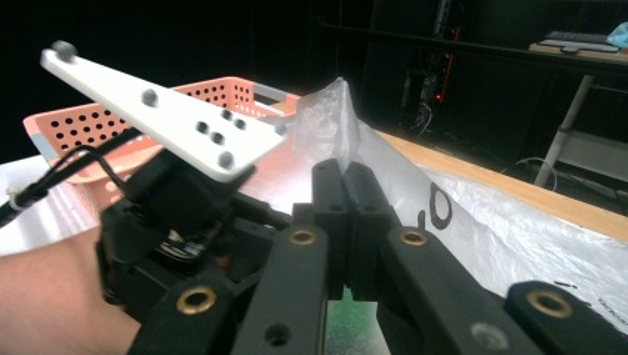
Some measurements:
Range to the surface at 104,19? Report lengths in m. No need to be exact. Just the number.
0.86
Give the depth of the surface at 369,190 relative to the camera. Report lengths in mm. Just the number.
88
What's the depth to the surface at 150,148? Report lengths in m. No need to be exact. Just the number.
0.48
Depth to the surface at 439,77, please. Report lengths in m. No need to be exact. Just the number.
1.91
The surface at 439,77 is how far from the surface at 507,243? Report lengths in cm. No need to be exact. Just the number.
183
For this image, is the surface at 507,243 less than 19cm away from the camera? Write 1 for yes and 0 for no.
0
